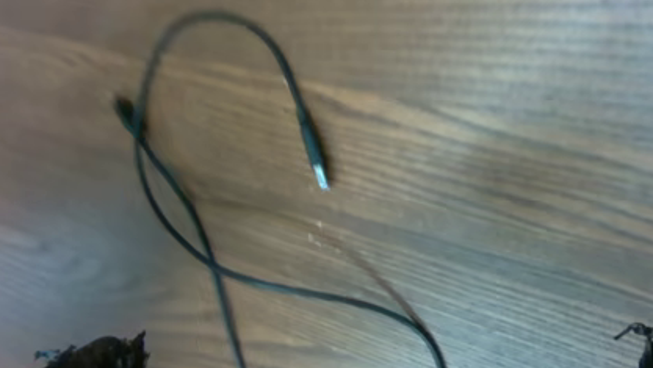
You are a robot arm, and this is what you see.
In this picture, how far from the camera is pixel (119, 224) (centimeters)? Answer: 39.5 cm.
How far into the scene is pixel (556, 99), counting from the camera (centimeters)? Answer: 24.0 cm.
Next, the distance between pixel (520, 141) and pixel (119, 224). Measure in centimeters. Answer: 29.3 cm.
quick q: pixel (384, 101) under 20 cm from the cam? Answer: No.
